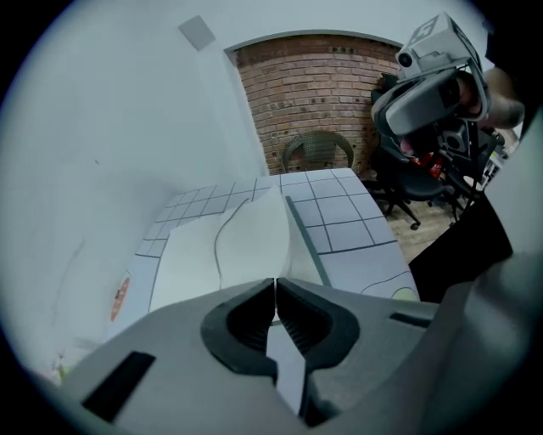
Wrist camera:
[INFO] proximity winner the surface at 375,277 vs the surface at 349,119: The surface at 375,277.
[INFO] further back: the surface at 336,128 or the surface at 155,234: The surface at 336,128.
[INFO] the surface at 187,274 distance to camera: 18.4 cm.
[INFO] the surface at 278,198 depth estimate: 27.7 cm.
